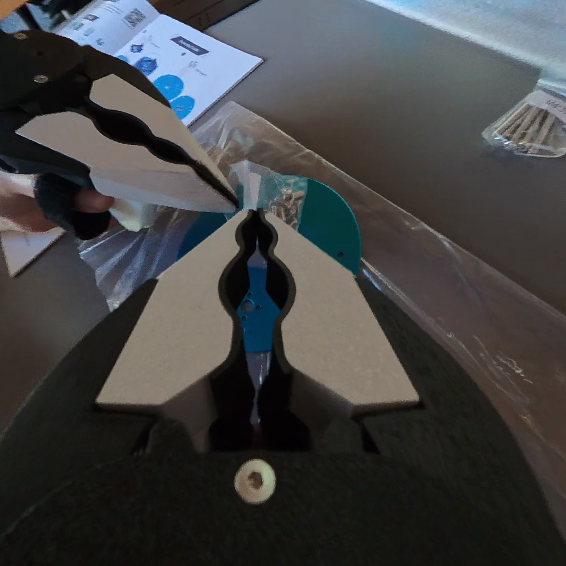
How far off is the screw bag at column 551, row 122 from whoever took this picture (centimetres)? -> 18.3 centimetres
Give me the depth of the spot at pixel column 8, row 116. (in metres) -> 0.139 metres
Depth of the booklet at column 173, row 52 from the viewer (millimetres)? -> 334 millimetres
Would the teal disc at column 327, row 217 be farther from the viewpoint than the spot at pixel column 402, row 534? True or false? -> true
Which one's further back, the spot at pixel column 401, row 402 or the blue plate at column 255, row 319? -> the blue plate at column 255, row 319
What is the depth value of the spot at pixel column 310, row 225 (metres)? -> 0.205 metres
